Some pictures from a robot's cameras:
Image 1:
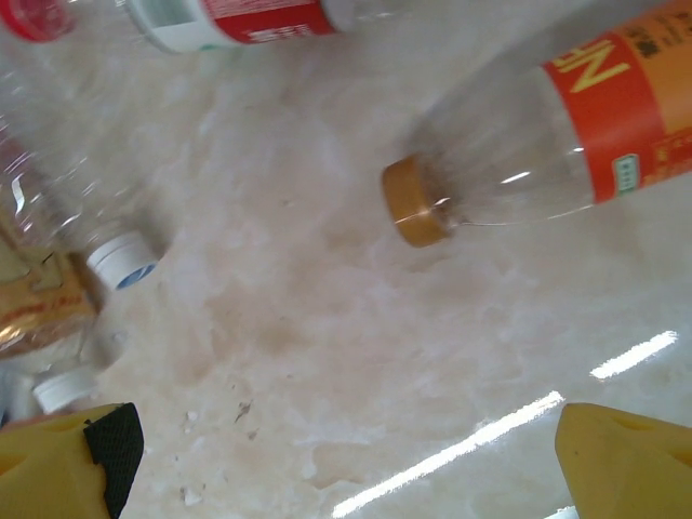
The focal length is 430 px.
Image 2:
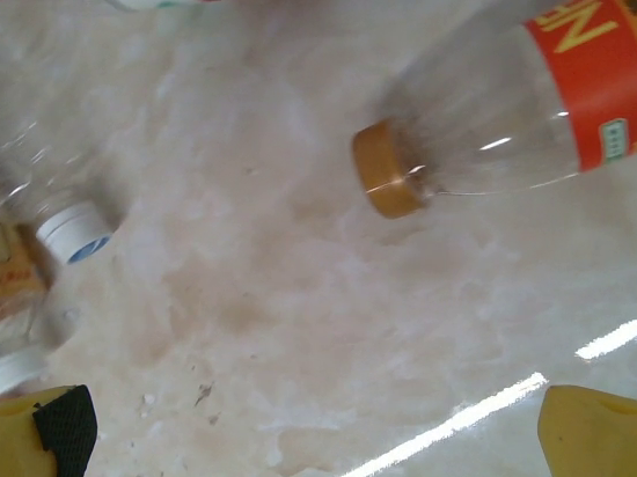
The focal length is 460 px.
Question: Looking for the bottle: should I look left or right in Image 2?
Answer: right

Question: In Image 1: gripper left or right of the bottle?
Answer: left

